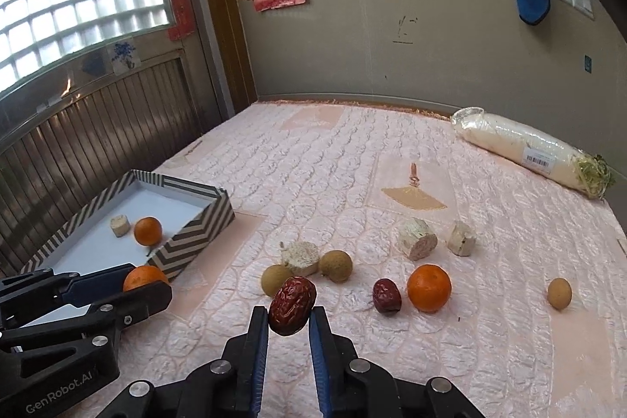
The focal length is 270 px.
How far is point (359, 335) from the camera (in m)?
0.173
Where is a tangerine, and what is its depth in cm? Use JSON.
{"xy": [429, 288], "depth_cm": 16.2}
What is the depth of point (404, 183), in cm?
29.0
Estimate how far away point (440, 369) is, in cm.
14.0
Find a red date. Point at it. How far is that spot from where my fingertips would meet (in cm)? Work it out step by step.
Where the fingertips would meet: pixel (284, 320), depth ≈ 12.9 cm
Red date: pixel (292, 305), depth ≈ 11.4 cm
Forward = object depth − fingertip depth = 11.4 − 12.9 = -1.5 cm
Right of the fingertips ≈ 0.3 cm
Down from the fingertips ≈ -1.1 cm
Straight-line distance = √(forward² + right² + down²) = √((-1.5)² + 0.3² + (-1.1)²) = 1.9 cm
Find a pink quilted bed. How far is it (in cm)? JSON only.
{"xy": [324, 166], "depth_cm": 33.6}
